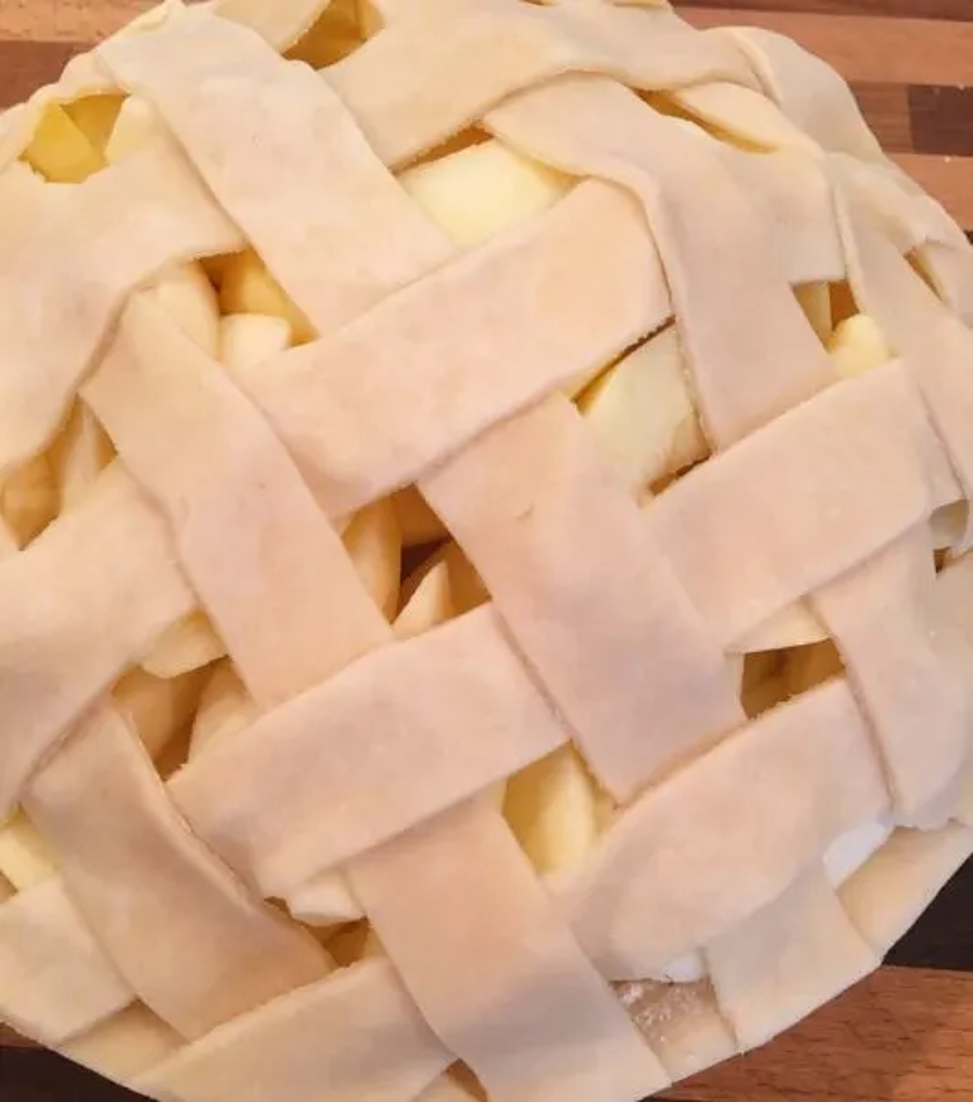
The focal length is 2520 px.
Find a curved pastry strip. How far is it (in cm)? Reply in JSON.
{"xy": [467, 348], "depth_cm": 54.4}
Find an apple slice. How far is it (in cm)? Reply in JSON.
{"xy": [483, 190], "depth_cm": 56.6}
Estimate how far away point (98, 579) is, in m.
0.545
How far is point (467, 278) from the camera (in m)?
0.546
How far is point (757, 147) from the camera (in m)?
0.602
